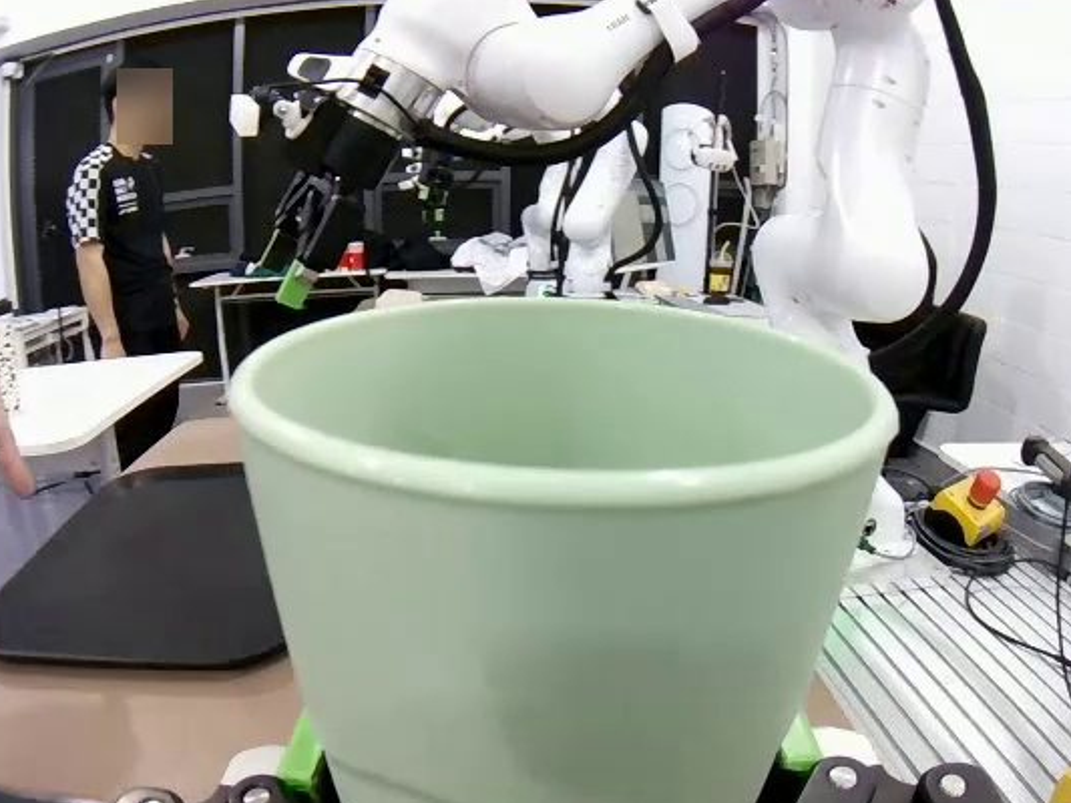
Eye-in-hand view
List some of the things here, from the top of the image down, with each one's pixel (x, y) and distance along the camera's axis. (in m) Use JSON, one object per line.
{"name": "white cloth", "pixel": [497, 259], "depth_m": 3.666}
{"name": "white table", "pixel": [443, 282], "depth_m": 3.779}
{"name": "white table", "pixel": [226, 288], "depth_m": 4.066}
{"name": "black chair", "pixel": [943, 376], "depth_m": 2.452}

